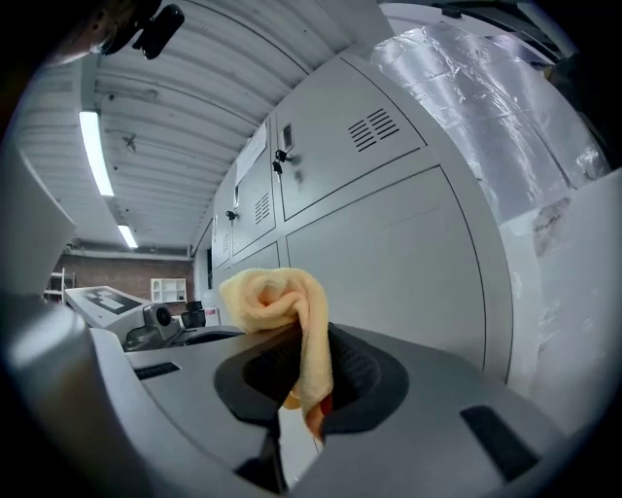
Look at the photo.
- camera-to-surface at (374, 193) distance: 17.2 cm.
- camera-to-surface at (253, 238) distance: 36.9 cm.
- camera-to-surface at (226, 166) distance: 171.3 cm.
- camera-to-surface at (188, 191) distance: 186.4 cm.
